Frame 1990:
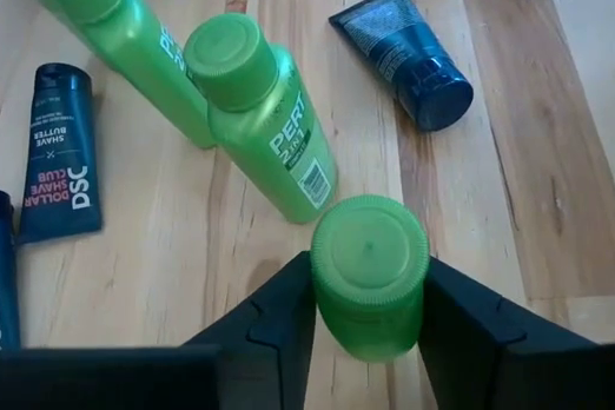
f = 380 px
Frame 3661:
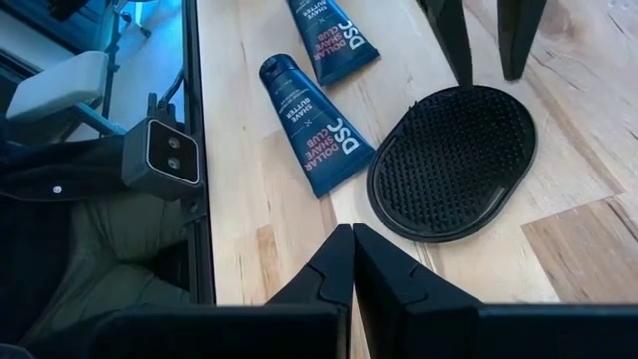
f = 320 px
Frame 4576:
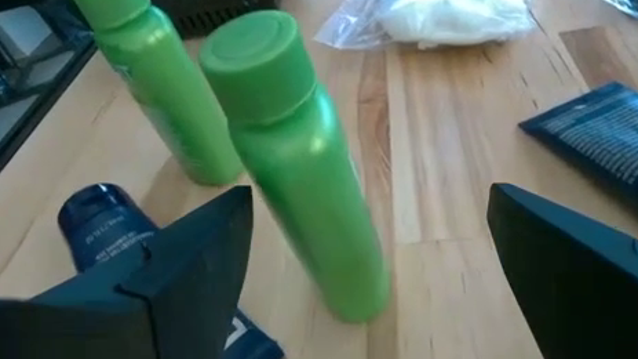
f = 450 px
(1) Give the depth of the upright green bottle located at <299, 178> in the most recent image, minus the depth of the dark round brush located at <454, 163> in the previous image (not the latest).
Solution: -7.4 cm
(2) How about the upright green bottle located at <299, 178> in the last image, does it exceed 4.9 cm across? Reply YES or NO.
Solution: NO
